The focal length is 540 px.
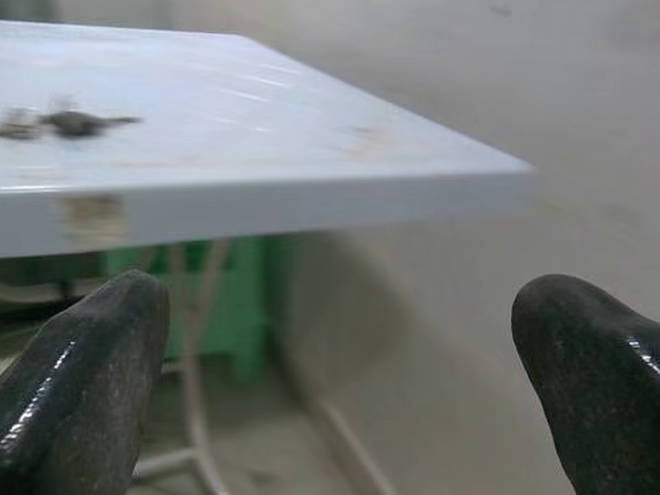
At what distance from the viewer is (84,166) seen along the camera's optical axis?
33.3cm

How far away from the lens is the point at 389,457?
3.009ft

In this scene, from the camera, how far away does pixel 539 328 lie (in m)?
0.093

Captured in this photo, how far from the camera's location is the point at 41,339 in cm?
6.8

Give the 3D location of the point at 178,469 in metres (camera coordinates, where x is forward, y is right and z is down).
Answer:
(0.975, -0.284, 0.417)

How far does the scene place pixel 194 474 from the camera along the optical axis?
0.971 metres

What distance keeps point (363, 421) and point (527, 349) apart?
3.047 ft

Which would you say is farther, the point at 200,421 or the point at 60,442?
the point at 200,421

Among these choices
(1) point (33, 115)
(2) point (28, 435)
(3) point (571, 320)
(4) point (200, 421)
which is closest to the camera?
(2) point (28, 435)

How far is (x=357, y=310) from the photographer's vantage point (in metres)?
0.950

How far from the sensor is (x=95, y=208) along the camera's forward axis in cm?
31.8

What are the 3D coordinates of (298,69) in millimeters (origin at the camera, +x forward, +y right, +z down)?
(823, -48, -270)

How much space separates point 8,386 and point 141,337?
2.4cm

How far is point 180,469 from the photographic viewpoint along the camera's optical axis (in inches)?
38.38

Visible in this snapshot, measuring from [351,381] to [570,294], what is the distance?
0.936 metres

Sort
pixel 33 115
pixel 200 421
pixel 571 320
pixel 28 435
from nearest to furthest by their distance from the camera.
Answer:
pixel 28 435 < pixel 571 320 < pixel 33 115 < pixel 200 421

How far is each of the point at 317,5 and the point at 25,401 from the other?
39.74 inches

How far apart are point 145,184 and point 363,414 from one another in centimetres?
75.2

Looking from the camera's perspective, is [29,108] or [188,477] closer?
[29,108]

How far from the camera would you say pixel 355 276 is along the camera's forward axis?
942mm

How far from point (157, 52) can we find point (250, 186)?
1.910 ft

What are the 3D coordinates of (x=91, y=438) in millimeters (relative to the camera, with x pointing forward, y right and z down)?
(64, -30, 24)
